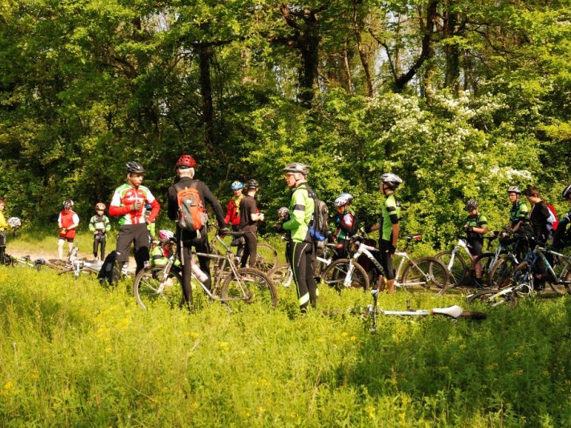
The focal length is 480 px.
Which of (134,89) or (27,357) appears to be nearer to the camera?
(27,357)

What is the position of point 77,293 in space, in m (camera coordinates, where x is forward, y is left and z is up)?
(7.94, 3.38, -1.29)

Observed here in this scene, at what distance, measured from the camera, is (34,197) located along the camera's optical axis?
24.0 metres

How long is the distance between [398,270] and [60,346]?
624cm

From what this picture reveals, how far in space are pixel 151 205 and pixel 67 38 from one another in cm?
1019

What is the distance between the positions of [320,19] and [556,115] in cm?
898

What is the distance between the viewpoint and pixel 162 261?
28.0 feet

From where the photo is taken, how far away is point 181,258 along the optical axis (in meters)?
6.68

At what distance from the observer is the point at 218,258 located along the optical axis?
7.36 metres

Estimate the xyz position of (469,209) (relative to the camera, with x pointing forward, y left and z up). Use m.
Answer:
(10.22, -3.94, 0.10)

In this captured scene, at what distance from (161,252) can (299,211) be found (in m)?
4.78

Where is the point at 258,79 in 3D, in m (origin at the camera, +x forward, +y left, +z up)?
(21.93, 1.20, 6.12)

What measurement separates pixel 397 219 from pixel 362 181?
738 cm

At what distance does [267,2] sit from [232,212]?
6844 millimetres

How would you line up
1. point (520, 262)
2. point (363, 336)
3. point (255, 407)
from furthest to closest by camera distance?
point (520, 262)
point (363, 336)
point (255, 407)

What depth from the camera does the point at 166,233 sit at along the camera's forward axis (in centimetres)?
839

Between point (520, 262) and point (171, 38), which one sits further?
point (171, 38)

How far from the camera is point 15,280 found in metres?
8.86

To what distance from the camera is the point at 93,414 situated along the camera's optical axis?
3.90 metres

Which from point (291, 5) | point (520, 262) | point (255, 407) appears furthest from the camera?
point (291, 5)

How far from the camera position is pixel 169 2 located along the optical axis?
51.3ft

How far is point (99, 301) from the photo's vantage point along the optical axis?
724 cm

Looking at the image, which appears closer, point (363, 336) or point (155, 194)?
point (363, 336)
